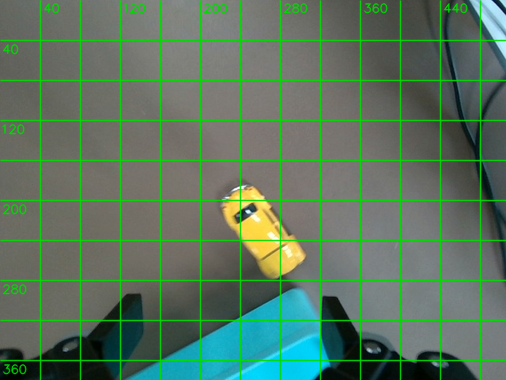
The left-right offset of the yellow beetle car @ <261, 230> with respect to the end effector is 1.9 cm to the right.
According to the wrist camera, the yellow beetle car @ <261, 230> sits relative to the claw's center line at 0.4 cm up.
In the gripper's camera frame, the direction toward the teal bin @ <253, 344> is down.
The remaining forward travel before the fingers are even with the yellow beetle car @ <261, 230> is 14.5 cm.
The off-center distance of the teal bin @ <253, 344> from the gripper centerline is 1.0 cm to the right.
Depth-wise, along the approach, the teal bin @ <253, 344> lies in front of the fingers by 10.7 cm.
